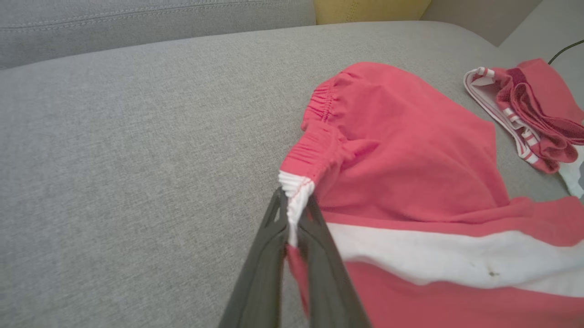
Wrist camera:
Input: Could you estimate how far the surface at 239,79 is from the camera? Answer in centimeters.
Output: The surface at 239,79 sits about 20.2 cm away.
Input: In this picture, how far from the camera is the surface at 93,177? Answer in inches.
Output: The depth is 5.2 in.
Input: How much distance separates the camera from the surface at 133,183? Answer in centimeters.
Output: Around 13.6 cm.
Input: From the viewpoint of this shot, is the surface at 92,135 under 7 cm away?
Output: Nope.
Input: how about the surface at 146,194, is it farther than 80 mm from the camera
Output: Yep.
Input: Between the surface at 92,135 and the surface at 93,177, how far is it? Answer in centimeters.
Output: I get 3.5 cm.
